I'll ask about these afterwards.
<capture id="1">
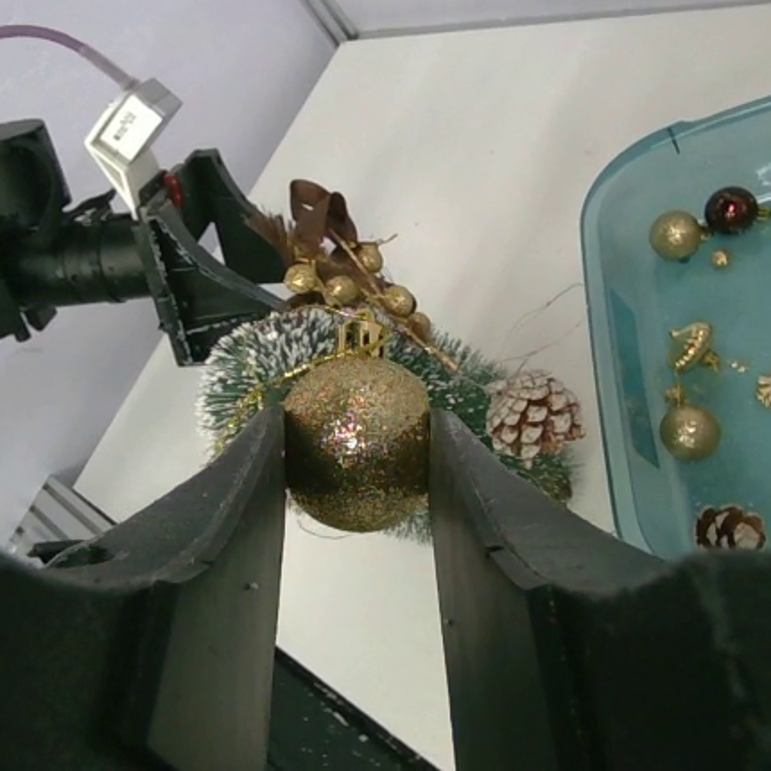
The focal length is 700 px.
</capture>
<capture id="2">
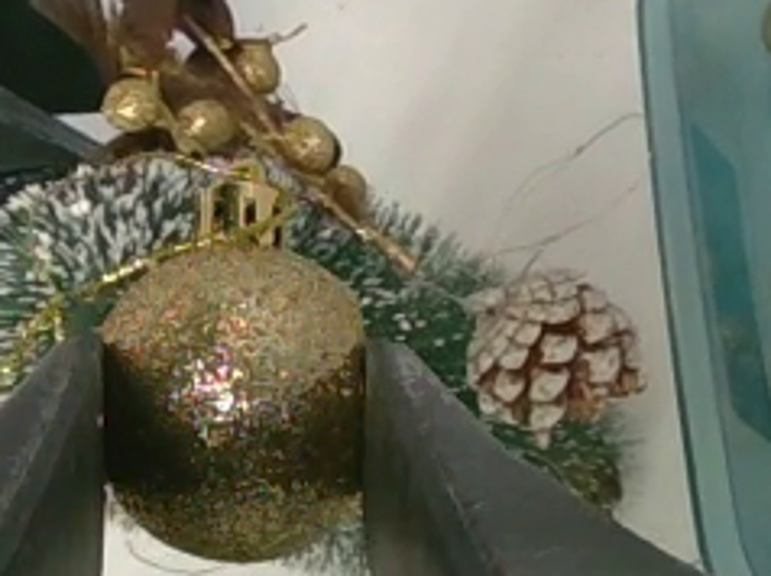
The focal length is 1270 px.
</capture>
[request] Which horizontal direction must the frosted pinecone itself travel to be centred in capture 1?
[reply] left
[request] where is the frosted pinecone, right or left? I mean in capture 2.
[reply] right
